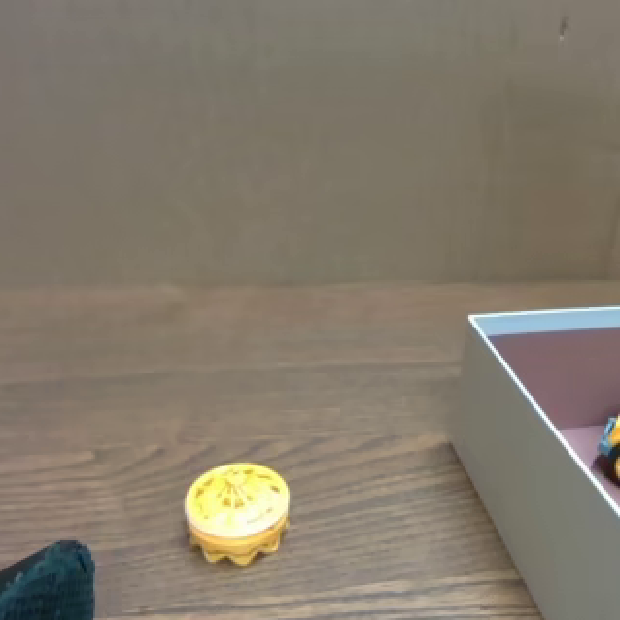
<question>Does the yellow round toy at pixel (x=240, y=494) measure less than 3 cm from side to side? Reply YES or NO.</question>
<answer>NO</answer>
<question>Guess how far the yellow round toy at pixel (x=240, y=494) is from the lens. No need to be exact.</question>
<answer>around 0.32 m</answer>
